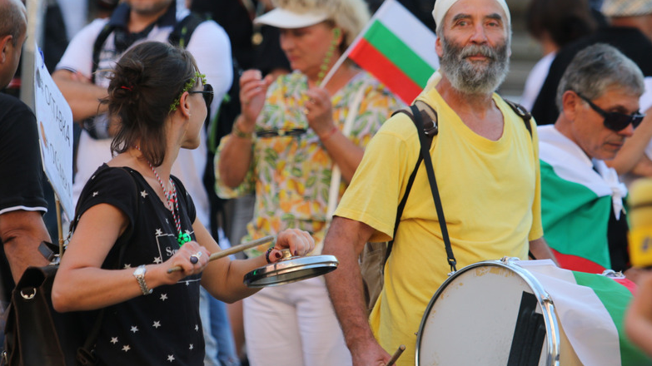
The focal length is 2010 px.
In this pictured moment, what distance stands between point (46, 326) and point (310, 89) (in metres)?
3.81

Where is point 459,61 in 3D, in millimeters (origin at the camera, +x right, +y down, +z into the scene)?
(481, -441, 7251)

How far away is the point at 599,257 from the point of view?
341 inches

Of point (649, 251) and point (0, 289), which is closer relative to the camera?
point (649, 251)

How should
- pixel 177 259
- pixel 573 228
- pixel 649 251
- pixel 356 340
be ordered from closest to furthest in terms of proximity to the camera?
pixel 649 251 < pixel 177 259 < pixel 356 340 < pixel 573 228

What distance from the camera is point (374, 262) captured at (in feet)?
24.3

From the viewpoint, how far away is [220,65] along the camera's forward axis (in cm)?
1017

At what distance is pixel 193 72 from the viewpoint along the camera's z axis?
628cm

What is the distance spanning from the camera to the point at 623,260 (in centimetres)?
914

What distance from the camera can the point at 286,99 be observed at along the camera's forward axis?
998cm

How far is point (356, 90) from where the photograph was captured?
975 cm

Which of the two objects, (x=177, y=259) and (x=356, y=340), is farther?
(x=356, y=340)

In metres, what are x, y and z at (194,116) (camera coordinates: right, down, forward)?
(-0.41, -0.21, 6.28)

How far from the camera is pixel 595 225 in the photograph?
875 cm

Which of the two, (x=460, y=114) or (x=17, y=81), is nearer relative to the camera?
(x=460, y=114)

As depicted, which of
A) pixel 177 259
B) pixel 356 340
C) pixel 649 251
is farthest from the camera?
pixel 356 340

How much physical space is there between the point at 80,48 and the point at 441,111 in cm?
348

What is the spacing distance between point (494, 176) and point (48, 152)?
63.9 inches

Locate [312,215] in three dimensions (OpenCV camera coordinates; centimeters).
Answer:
(-6, 15, 944)

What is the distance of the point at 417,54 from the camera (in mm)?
9698

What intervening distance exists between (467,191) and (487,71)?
557 millimetres

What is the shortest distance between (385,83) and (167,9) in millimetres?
1475

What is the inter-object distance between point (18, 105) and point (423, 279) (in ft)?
4.87
